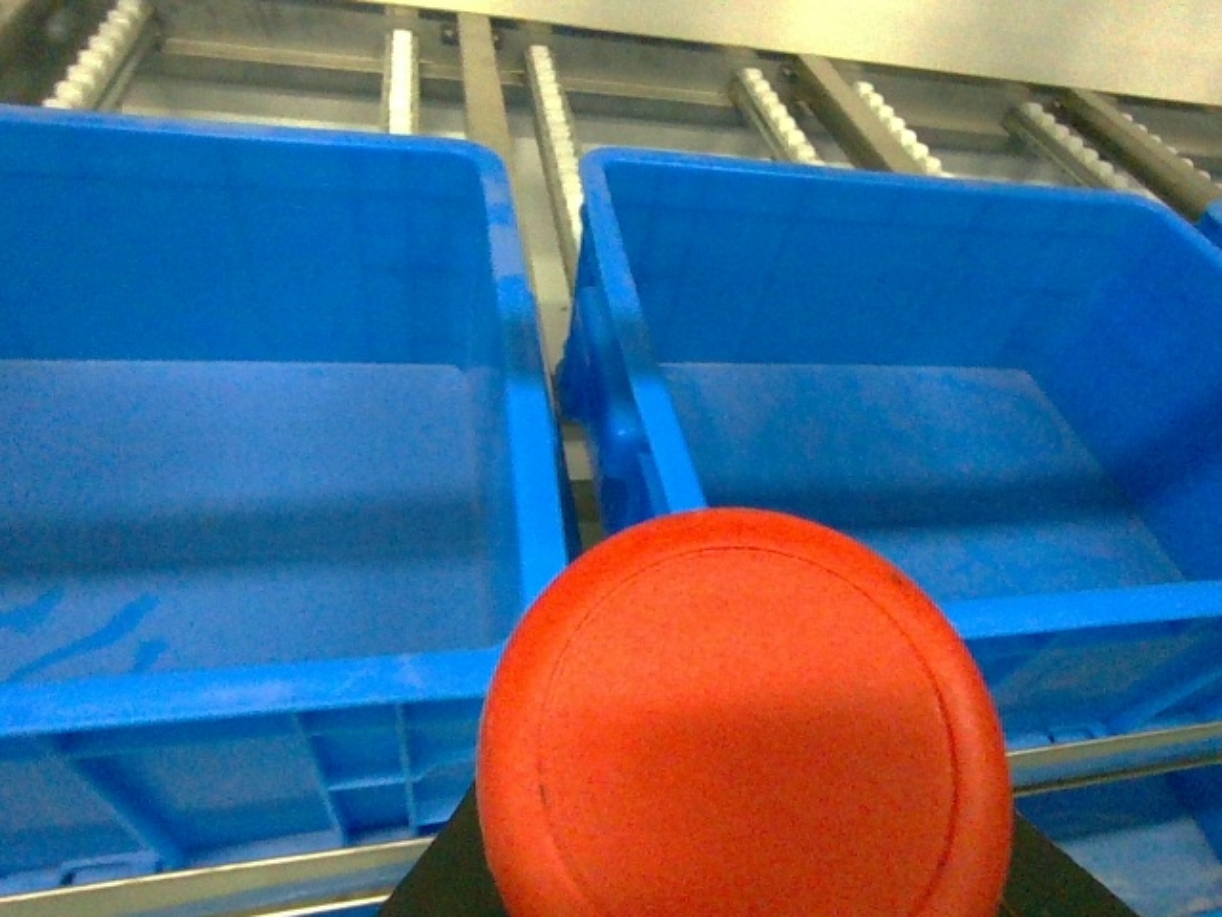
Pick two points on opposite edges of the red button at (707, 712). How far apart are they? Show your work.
Physical size: about 4.3 cm
Edges: (484, 712), (995, 712)
Size in pixels = 995 - 484 = 511 px
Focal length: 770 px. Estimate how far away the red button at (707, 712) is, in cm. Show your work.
Depth = focal length * physical size / size in pixels = 770 * 4.3 / 511 = 6.5 cm
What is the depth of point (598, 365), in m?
0.37
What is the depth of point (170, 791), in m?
0.24
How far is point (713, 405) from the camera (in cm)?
55.4
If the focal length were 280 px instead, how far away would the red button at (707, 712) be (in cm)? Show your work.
Depth = focal length * physical size / size in pixels = 280 * 4.3 / 511 = 2.4 cm
